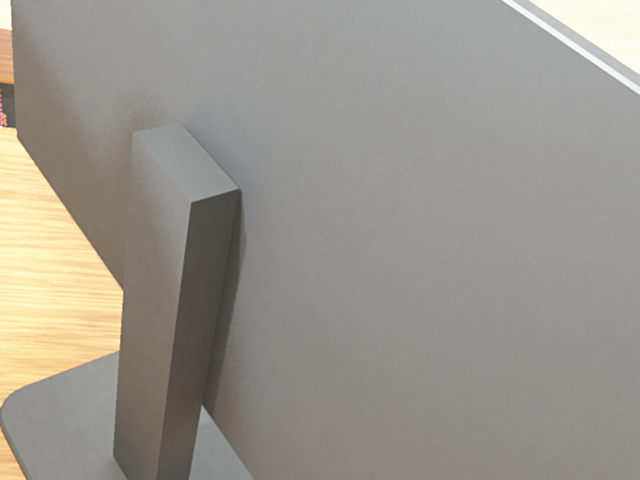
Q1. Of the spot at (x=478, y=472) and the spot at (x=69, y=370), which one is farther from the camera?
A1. the spot at (x=69, y=370)

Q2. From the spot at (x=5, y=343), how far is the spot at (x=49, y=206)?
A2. 6.4 inches

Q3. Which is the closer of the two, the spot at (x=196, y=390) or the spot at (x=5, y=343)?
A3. the spot at (x=196, y=390)

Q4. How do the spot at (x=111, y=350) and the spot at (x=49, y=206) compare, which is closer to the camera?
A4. the spot at (x=111, y=350)

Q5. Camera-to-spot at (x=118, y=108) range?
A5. 18.5 inches

